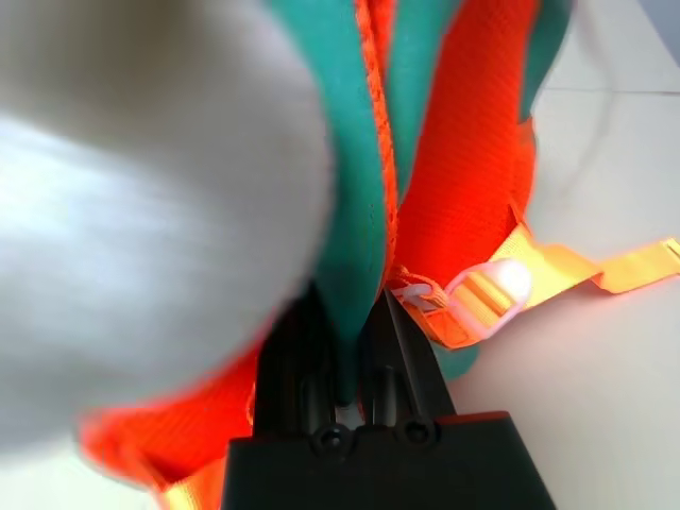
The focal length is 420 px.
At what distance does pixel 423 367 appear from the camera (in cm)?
8.8

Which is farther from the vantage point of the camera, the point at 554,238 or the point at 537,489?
the point at 554,238

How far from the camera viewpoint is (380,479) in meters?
0.06

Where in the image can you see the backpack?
(458,129)

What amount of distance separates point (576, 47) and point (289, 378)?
0.50 meters

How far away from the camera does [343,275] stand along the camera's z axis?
105 mm

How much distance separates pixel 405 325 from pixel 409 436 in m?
0.03

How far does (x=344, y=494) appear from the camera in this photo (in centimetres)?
6.0

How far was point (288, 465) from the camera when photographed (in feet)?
0.21

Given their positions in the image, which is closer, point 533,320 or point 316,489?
point 316,489

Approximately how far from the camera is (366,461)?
0.210 ft

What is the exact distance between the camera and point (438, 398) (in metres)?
0.08

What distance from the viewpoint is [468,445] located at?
2.56 inches

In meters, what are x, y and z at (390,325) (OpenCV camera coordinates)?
(0.013, 0.017, 0.100)

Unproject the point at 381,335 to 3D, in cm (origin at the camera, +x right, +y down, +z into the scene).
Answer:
(1.1, 1.8, 9.6)

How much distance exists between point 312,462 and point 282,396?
0.77 inches

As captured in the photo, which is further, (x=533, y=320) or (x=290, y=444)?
(x=533, y=320)

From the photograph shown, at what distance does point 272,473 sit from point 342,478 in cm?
1.1
